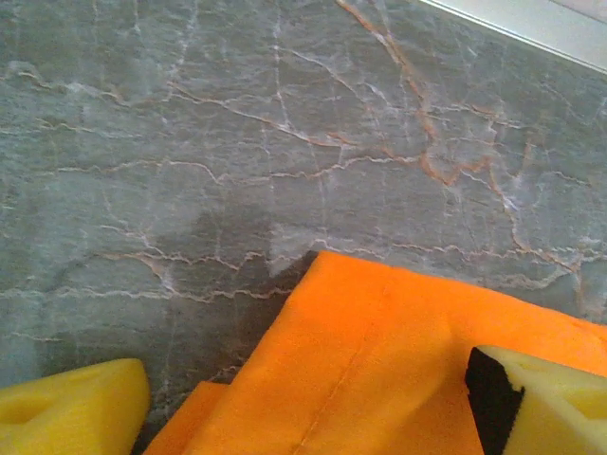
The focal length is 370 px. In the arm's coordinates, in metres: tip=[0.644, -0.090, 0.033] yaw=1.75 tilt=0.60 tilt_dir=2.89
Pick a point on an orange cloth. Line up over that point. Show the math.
Orange cloth: at (355, 372)
Going straight down, the gripper lands at: (303, 366)
Gap right in the picture ≈ 0.009 m
Gap up in the picture ≈ 0.000 m
Picture right, in the arm's axes = (cos(yaw), sin(yaw)) = (cos(1.75), sin(1.75)) = (-0.178, 0.984)
Picture up, in the arm's axes = (-sin(yaw), cos(yaw)) = (-0.984, -0.178)
Move = gap right · picture right + gap up · picture up = 0.009 · (-0.178, 0.984) + 0.000 · (-0.984, -0.178) = (-0.002, 0.009) m
Goal = tip + move = (0.644, -0.090) + (-0.002, 0.009) = (0.642, -0.081) m
Distance to move = √((-0.002)² + 0.009²) = 0.009 m
Lined up before moving (within 0.02 m)? 0.009 < 0.02, so yes
